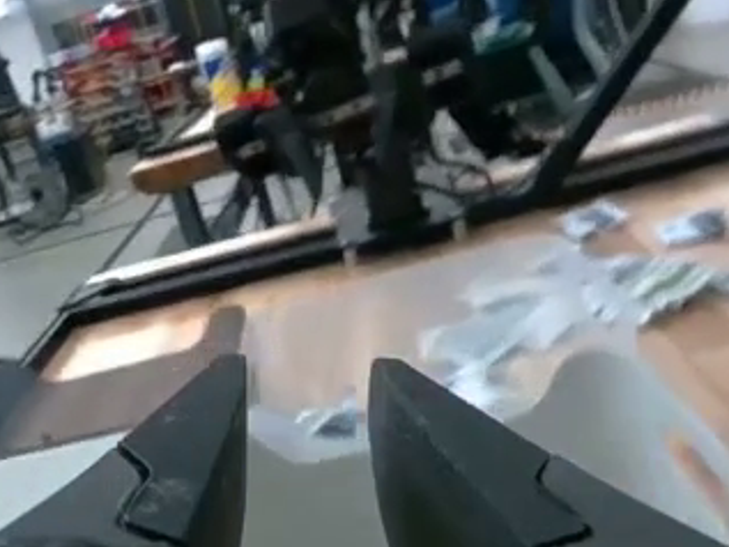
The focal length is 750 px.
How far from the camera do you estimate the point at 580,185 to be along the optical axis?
2.620 ft

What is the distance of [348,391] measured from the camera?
0.531 meters

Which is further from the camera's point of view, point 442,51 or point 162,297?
point 162,297

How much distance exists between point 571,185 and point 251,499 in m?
0.560

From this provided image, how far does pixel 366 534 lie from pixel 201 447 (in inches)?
12.24

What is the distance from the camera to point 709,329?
0.493 meters

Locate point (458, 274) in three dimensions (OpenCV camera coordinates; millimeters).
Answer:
(80, 1, 675)

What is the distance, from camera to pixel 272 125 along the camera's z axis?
0.547 metres

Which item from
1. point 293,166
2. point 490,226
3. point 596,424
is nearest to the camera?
point 596,424

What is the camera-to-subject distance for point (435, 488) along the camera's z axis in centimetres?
8.1

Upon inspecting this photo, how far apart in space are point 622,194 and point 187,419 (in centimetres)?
75.6

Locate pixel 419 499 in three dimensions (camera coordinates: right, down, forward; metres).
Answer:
(0.006, 0.026, 0.086)

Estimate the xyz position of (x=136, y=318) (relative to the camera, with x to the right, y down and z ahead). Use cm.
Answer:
(-25.8, 5.1, 81.6)

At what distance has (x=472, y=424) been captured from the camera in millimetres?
85

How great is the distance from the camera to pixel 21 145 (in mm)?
4568

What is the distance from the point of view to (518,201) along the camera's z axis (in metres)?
0.799

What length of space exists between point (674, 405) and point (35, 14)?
5109 millimetres

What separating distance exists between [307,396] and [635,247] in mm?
302

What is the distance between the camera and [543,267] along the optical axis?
63.6 centimetres

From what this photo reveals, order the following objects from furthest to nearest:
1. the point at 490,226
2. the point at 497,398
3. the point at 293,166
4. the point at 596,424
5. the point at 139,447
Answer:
the point at 490,226
the point at 293,166
the point at 497,398
the point at 596,424
the point at 139,447

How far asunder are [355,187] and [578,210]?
22.1 centimetres

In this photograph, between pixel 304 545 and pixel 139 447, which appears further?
pixel 304 545

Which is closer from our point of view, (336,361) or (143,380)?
(143,380)
